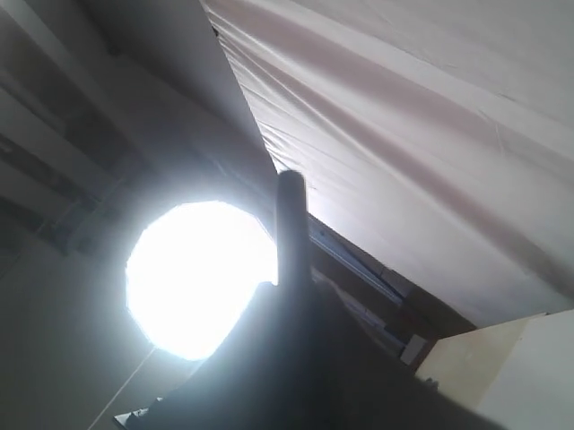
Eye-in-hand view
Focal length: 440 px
What is the distance between the camera and the spot at <191, 323>? Report lengths in centimeters. 274 centimetres
Estimate how far from the lens the spot at <179, 281> is. Report lengths in centimeters. 274 centimetres
closest to cam between the spot at <222, 213> and the spot at <143, 132>? the spot at <222, 213>
the spot at <256, 97> further from lens than the spot at <450, 321> no
Tell me the distance between the camera and the spot at <145, 83>. Report lengths in centimeters. 347 centimetres
